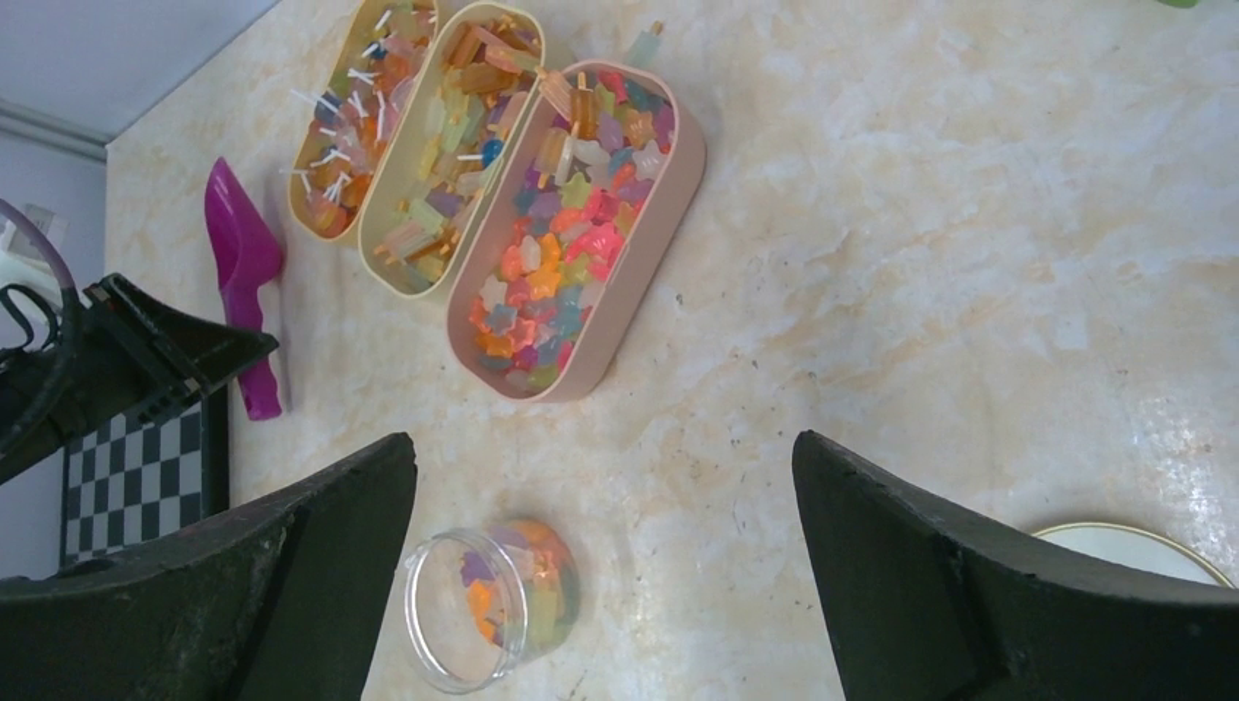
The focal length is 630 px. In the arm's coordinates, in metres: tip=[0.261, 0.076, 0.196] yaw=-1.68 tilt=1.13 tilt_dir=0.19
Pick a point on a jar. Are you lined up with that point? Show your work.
Jar: pixel (484, 631)
Where the gripper would land if lowered vertically: (812, 456)
Gap right in the picture ~ -0.184 m
Gap up in the picture ~ -0.098 m
Picture right, in the arm's axes = (cos(yaw), sin(yaw)) = (cos(-1.68), sin(-1.68)) = (-0.109, -0.994)
Picture up, in the arm's axes = (-sin(yaw), cos(yaw)) = (0.994, -0.109)
Move = gap right * picture right + gap up * picture up = -0.184 * (-0.109, -0.994) + (-0.098) * (0.994, -0.109) = (-0.077, 0.194) m
Target = tip + move = (0.261, 0.076) + (-0.077, 0.194) = (0.184, 0.270) m
Distance to move = sqrt((-0.077)**2 + 0.194**2) = 0.209 m
Lined up (within 0.02 m)? 0.209 >= 0.02, so no
